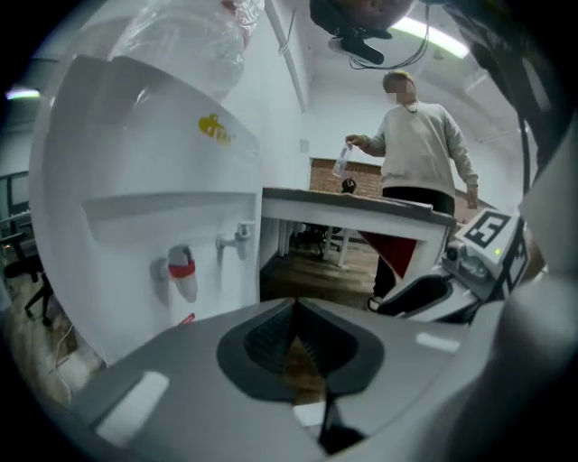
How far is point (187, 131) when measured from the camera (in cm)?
8.6

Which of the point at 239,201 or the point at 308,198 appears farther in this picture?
the point at 308,198

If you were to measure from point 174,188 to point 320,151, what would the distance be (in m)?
2.277

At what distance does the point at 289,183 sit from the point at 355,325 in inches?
67.26

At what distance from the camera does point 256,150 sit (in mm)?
208

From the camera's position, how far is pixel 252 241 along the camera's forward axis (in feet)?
0.926

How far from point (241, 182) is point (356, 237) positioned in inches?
96.13

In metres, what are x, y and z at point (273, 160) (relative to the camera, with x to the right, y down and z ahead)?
(-0.149, -0.581, 1.048)

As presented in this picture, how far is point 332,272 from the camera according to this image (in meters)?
1.317

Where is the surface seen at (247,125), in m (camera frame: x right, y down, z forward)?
(-0.240, -0.568, 0.615)

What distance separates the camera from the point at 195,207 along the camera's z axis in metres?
0.145

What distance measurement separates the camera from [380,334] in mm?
45

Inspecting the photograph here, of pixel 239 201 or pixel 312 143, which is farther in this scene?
pixel 312 143

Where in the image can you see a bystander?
(421, 145)

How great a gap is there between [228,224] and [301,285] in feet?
3.335

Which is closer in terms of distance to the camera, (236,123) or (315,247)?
(236,123)

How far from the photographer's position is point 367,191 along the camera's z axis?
6.820 feet

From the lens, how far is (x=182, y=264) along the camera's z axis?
0.310 feet
